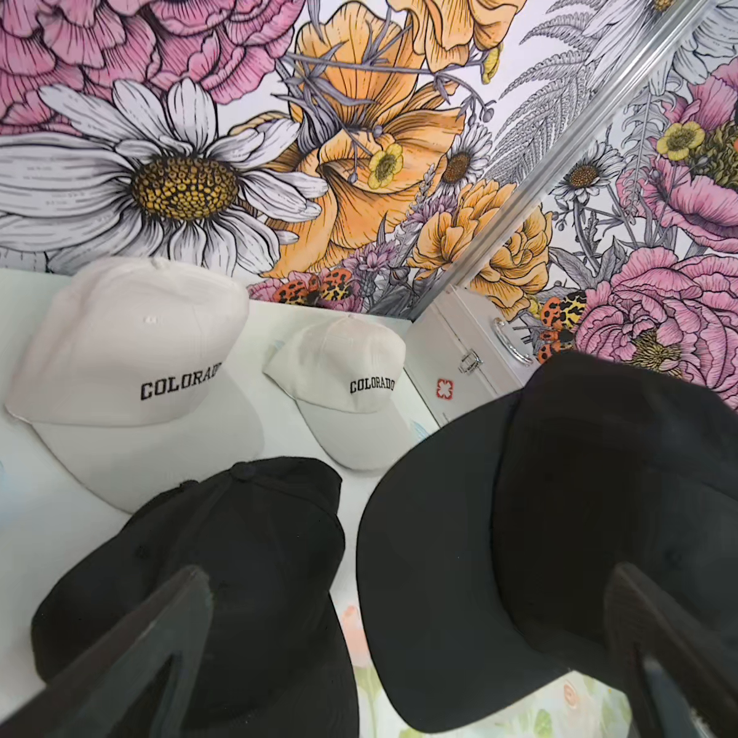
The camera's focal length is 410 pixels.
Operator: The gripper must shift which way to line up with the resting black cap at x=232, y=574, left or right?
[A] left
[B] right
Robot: A
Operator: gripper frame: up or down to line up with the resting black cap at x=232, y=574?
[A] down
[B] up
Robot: A
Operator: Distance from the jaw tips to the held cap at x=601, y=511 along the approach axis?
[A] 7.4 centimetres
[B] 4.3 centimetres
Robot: A
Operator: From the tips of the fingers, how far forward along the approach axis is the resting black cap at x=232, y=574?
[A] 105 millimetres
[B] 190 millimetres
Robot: A
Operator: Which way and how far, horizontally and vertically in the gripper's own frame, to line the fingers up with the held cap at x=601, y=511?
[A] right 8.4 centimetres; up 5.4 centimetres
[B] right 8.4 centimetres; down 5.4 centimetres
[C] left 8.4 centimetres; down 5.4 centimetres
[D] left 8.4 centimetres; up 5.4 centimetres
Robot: B
